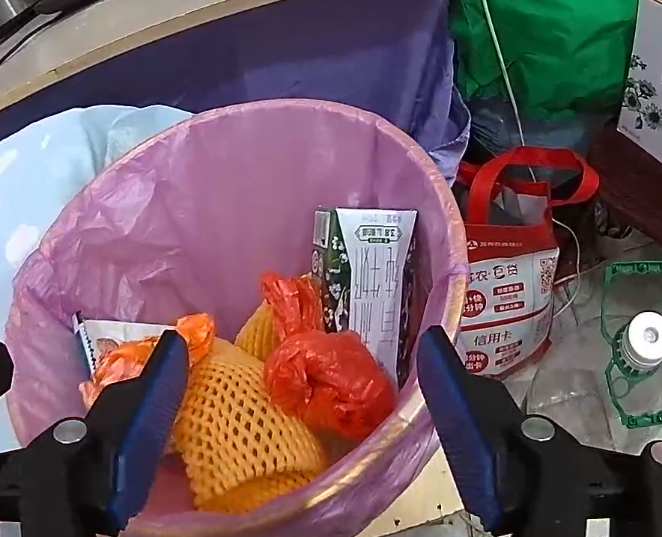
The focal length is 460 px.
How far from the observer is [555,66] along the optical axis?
1.624ft

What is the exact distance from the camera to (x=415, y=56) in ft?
1.76

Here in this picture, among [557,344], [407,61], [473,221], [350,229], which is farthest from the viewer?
[557,344]

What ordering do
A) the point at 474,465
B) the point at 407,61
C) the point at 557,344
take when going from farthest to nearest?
the point at 557,344
the point at 407,61
the point at 474,465

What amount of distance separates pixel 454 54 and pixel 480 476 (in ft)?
1.91

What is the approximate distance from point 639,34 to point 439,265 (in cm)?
48.3

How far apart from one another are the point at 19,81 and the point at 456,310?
0.55m

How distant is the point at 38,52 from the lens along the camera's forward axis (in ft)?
1.56

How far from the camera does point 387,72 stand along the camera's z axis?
21.81 inches

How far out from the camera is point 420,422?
0.15m

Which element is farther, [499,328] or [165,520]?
[499,328]

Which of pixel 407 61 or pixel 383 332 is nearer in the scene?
pixel 383 332

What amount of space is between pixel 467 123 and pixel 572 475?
62.3 cm

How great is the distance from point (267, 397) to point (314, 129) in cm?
15.3

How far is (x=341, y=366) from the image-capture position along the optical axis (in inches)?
7.92

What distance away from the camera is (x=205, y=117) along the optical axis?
27.6 centimetres

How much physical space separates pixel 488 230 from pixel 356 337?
47.7 centimetres

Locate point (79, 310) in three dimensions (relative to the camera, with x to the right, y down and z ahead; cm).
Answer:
(-15.5, 2.9, 25.7)

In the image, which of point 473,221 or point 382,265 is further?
point 473,221

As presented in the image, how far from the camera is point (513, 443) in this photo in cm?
7.7

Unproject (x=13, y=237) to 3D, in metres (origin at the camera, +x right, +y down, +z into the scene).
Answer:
(-0.249, -0.019, 0.303)

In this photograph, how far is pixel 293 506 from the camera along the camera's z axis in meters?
0.14

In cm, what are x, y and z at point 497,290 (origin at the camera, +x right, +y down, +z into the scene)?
(26.1, 3.8, 69.7)
